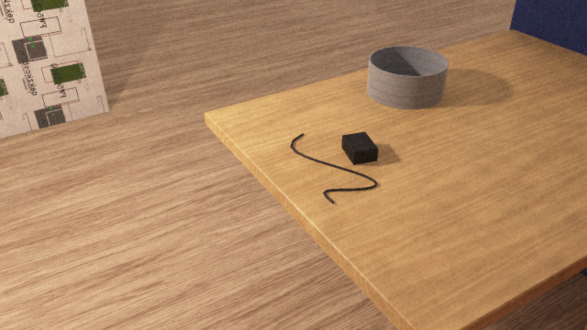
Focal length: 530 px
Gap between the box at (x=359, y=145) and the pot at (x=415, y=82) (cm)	16.1
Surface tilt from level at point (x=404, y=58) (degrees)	90
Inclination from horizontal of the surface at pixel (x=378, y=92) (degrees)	90
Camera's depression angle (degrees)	34
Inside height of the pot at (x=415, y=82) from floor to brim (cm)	6.8
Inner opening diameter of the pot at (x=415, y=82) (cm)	16.0
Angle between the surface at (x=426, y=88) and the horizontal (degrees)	90
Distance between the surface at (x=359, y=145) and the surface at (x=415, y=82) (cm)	22.4
